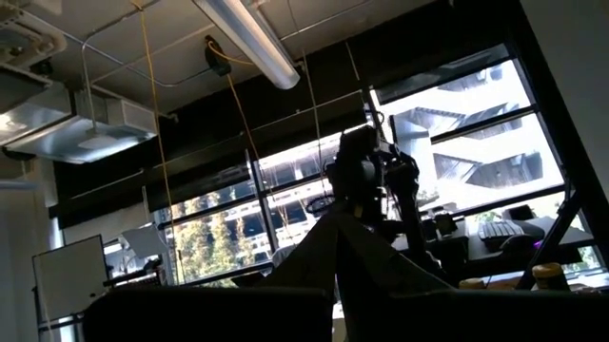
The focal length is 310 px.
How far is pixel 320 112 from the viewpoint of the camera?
3154mm

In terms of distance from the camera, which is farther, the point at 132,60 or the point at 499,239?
the point at 132,60

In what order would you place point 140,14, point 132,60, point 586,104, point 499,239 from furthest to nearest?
point 132,60 > point 140,14 > point 499,239 > point 586,104

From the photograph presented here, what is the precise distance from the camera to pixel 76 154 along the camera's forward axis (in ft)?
10.68

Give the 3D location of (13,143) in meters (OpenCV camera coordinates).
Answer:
(-2.776, -0.288, 2.887)

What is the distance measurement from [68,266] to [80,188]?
0.96 metres

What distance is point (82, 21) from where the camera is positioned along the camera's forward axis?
227.7cm

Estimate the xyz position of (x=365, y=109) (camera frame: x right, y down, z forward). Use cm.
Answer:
(58.3, -64.3, 306.7)

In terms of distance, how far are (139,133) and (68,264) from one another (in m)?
1.61

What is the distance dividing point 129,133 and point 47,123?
0.67 meters

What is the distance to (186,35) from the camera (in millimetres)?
2612

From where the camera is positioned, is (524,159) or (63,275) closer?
(524,159)

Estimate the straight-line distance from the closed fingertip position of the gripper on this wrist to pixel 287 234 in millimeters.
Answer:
3288

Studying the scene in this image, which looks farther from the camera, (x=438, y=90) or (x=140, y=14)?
(x=438, y=90)

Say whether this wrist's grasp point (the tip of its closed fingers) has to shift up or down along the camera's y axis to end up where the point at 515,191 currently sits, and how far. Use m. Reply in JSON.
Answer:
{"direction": "down", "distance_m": 0.140}

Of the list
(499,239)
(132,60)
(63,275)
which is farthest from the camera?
(63,275)

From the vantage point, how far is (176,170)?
3498 mm

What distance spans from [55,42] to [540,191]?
4.19m

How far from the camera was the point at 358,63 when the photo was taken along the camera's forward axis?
3.08 meters

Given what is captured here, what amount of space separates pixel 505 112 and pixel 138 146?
3909 millimetres

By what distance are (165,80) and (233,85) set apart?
68.1 cm

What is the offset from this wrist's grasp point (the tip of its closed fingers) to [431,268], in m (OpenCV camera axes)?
(0.261, 0.186, 0.559)

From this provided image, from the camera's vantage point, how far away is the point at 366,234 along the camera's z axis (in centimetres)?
8.4

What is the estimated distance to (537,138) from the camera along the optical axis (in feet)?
9.21

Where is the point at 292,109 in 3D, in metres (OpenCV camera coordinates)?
(-0.152, -0.674, 3.217)

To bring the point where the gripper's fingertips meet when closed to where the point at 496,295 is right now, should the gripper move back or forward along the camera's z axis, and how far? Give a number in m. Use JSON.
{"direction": "back", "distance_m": 0.075}

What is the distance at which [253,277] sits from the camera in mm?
2575
